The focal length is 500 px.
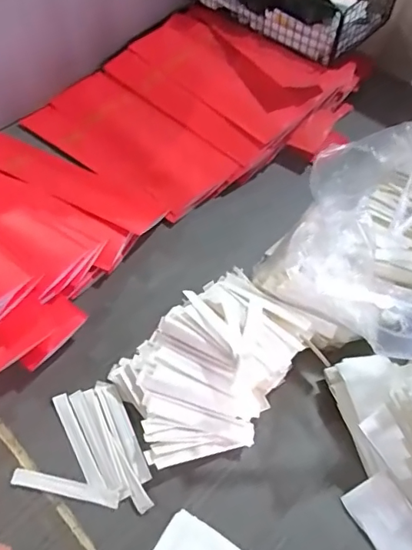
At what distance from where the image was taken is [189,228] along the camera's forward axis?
591mm

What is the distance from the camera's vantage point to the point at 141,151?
0.636 m

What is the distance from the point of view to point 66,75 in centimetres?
67.0

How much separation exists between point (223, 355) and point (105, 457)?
0.442ft

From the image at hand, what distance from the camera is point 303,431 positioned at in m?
0.461

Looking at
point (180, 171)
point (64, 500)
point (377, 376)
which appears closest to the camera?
point (64, 500)

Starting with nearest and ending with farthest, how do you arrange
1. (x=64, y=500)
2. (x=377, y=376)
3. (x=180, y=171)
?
1. (x=64, y=500)
2. (x=377, y=376)
3. (x=180, y=171)

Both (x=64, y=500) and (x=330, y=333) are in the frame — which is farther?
(x=330, y=333)

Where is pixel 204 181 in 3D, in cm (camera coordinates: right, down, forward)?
(-0.4, -11.4, 60.2)

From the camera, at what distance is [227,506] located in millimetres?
422

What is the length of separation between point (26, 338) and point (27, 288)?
0.150 ft

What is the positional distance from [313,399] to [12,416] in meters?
0.278

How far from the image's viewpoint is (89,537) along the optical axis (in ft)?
1.294

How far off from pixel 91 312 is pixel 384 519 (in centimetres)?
31.5

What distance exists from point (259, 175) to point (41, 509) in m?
0.458

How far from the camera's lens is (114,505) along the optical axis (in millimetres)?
408

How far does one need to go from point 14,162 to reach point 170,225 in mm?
208

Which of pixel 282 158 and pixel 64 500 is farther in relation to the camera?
pixel 282 158

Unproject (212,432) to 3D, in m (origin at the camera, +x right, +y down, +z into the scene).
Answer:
(0.004, 0.136, 0.437)

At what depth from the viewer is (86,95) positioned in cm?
70.1

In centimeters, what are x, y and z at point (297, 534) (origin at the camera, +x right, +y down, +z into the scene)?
(7.2, 20.8, 41.8)

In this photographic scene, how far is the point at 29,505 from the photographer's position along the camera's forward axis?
400 millimetres

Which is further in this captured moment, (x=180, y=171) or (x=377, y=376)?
(x=180, y=171)
